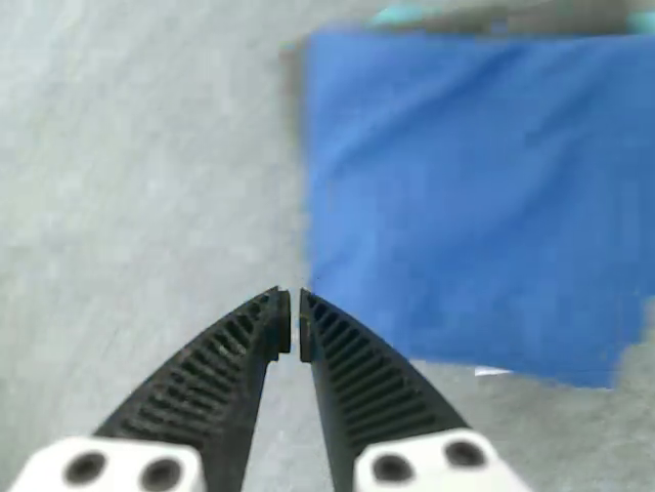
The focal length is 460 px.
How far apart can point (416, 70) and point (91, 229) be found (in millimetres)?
196

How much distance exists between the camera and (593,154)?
0.232 meters

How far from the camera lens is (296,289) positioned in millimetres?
266

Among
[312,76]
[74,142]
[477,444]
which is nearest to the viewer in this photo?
[477,444]

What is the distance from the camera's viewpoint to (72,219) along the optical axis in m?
0.265

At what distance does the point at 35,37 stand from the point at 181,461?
26.7 cm

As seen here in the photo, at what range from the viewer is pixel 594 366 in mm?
258

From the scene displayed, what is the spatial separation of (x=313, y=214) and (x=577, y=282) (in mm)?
144

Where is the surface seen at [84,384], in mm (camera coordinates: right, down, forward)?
(-143, 86, 280)

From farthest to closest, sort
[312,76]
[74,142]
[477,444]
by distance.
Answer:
[74,142]
[312,76]
[477,444]

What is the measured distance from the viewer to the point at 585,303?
9.83 inches

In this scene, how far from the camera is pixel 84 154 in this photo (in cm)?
26.0

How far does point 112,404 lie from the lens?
282 mm

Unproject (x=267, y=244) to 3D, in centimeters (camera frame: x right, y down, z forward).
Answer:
(-3.1, 0.2, 26.3)

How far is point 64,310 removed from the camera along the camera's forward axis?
273 millimetres

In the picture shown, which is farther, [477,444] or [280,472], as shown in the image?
[280,472]

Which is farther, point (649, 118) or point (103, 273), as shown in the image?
point (103, 273)

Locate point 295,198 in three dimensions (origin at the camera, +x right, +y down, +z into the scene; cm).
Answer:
(-1.5, -2.4, 25.9)

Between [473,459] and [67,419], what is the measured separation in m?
0.283

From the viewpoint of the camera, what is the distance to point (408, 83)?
0.224 meters

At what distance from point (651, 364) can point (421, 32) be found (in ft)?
0.739

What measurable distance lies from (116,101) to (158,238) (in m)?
0.077
